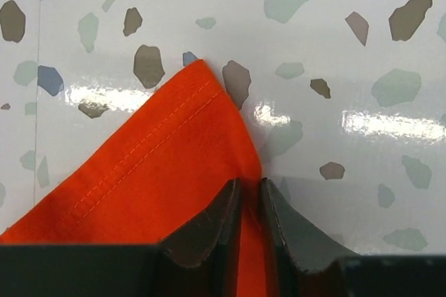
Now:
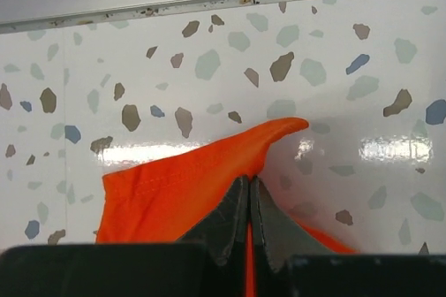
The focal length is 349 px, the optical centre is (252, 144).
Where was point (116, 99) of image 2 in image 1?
[126, 34]
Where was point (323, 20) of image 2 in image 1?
out of view
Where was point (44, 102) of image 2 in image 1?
[5, 24]
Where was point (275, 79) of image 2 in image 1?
[394, 37]
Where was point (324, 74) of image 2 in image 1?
out of view
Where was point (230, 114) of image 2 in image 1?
[313, 82]
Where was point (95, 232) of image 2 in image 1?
hidden
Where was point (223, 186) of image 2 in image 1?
moved
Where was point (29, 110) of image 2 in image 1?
out of view
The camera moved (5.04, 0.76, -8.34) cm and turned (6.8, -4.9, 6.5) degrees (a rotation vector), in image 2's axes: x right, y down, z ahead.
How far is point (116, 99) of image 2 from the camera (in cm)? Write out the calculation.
Match in image 1: (126, 34)
Lens distortion: small
Without the rotation = (126, 34) rotated by (-6.8, 4.9, -6.5) degrees = (153, 93)
Disparity in x = 153 - 116 = 37 px
Pixels from centre = 153 - 252 = -99 px
Depth = (focal length * move right - pixels from centre * move ahead) / disparity = (349 * 5.04 - (-99) * (-8.34)) / 37 = (1758.96 - 825.66) / 37 = 933.3 / 37 = 25.2 cm
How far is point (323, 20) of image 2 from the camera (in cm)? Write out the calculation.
Match in image 1: out of view, so can't triangulate
Estimated depth: about 21.5 cm
